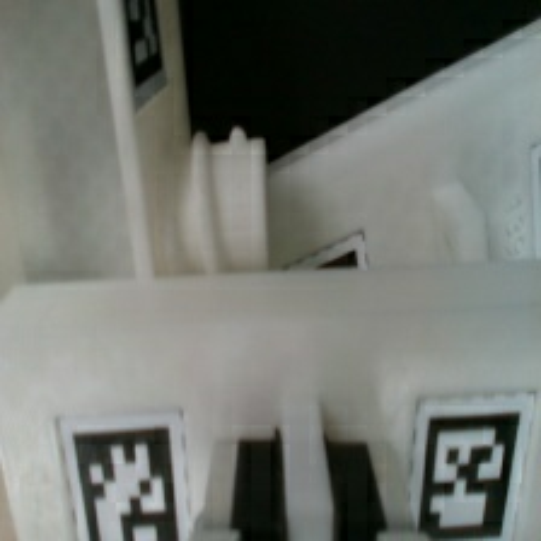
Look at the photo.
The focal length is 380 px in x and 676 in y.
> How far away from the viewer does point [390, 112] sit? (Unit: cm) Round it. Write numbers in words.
Eleven centimetres.
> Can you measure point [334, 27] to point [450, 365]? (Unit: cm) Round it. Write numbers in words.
Seven centimetres.
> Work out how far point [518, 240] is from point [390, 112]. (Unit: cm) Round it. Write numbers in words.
Five centimetres.
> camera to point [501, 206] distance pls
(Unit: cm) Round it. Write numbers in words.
Eleven centimetres.
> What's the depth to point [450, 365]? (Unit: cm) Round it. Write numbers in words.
Seven centimetres.
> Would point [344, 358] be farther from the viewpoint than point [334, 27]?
No.
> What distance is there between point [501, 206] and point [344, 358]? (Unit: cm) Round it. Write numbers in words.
Seven centimetres.
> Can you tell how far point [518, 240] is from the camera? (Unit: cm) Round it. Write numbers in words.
Twelve centimetres.
